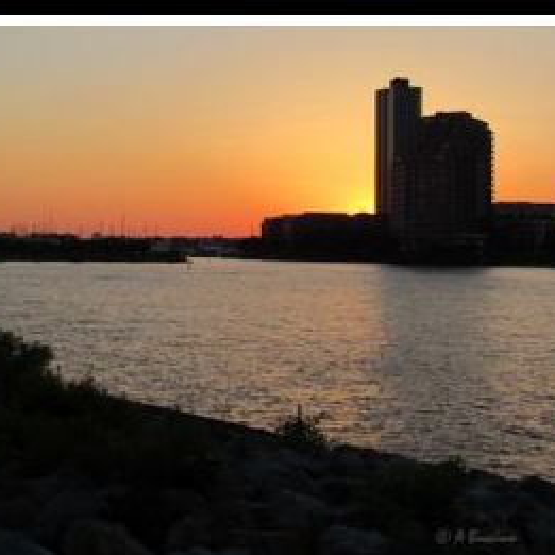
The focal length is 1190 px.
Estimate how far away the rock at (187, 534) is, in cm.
959.4
